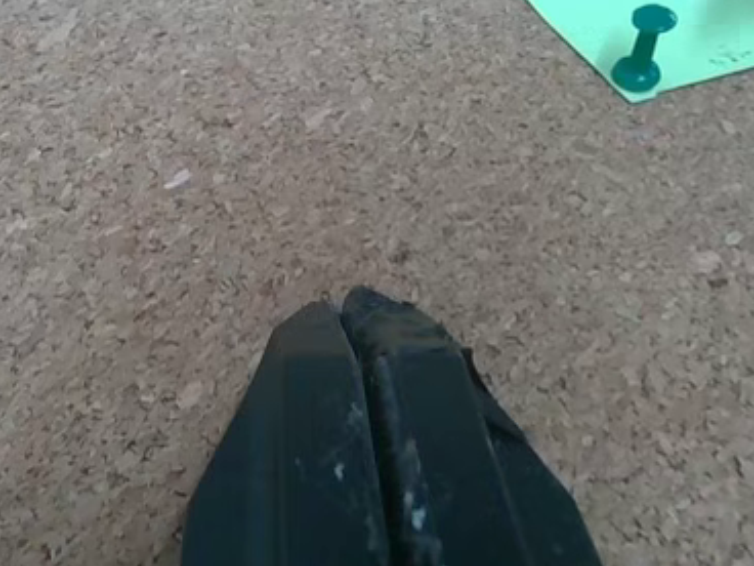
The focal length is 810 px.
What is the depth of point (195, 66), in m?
0.137
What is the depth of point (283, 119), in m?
0.130
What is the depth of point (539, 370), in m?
0.104
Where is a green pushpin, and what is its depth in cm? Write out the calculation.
Pixel: (638, 74)
Edges: (629, 91), (661, 7)
Apparent size = √((661 - 629)² + (91 - 7)²) = 90 px
Actual size ≈ 1.4 cm
Depth = focal length · actual size / apparent size = 810 · 1.4 / 90 = 12.6 cm
